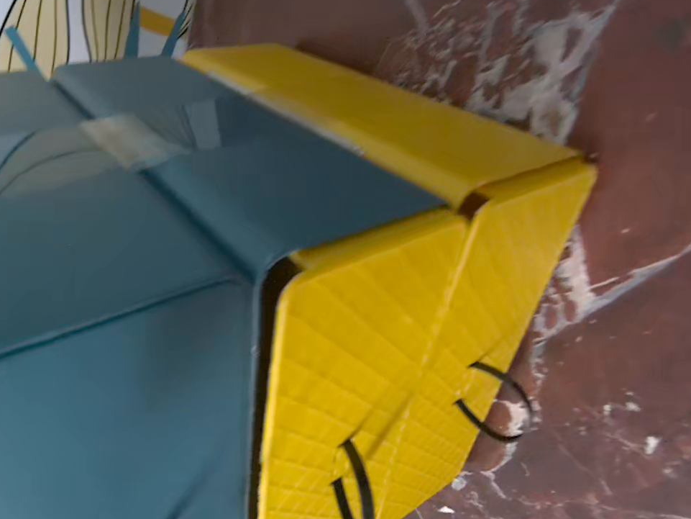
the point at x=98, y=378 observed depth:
98 mm
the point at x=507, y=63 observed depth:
227 mm
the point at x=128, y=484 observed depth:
117 mm
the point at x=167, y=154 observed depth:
162 mm
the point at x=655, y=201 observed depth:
200 mm
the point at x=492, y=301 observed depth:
201 mm
